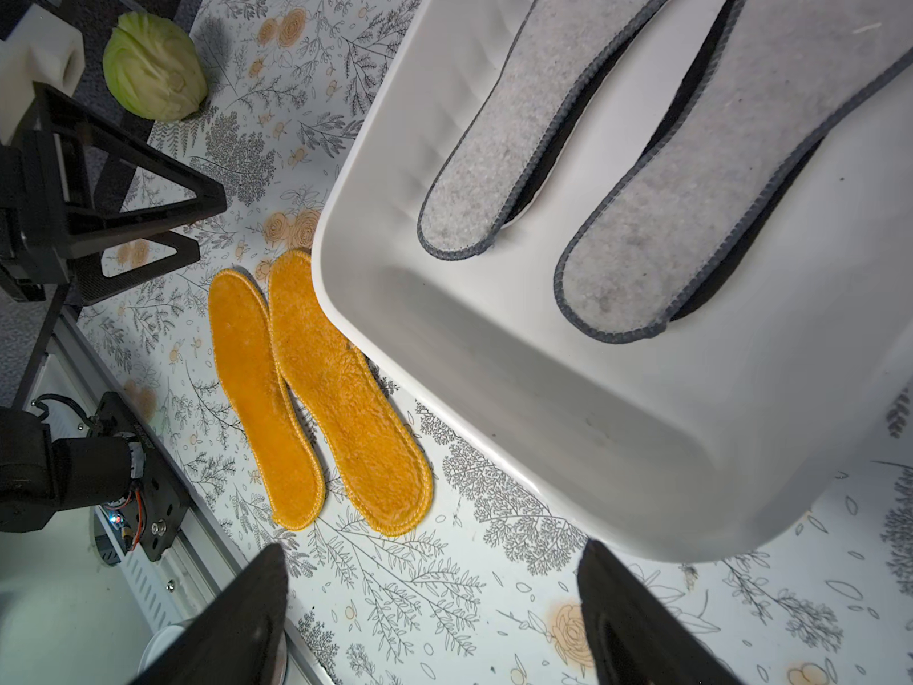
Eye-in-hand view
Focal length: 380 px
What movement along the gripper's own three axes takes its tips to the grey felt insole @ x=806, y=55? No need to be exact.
Right 7 inches, up 5 inches, forward 6 inches.
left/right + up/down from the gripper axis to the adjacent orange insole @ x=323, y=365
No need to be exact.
Left 3 inches, down 2 inches.
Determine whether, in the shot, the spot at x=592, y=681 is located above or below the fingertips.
Below.
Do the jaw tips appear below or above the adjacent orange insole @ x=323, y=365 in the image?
Below.
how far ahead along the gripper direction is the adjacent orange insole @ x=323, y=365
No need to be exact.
About 8 inches.
